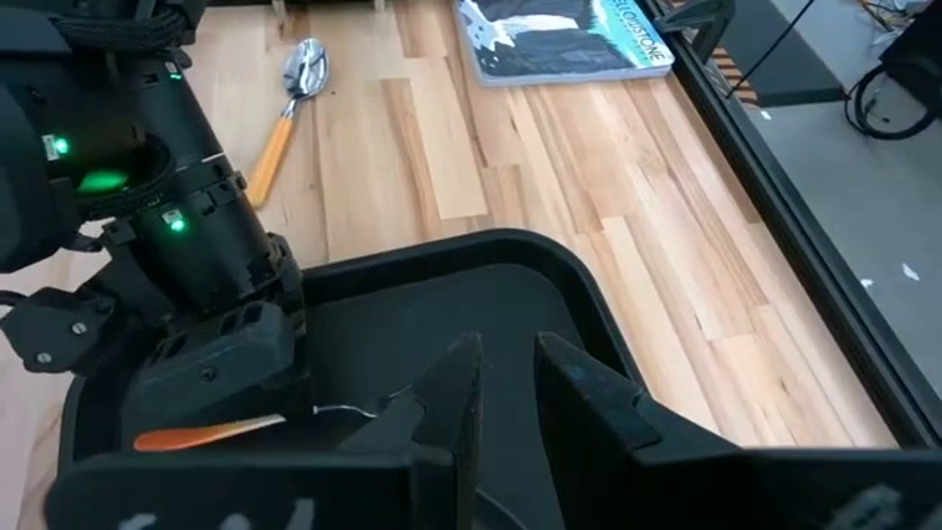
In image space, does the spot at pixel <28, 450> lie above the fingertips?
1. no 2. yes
1
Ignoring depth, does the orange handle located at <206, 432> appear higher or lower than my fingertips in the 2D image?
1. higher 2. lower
2
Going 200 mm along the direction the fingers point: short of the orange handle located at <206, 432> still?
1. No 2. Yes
1
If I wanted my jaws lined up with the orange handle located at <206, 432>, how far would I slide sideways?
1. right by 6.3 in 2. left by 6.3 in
2
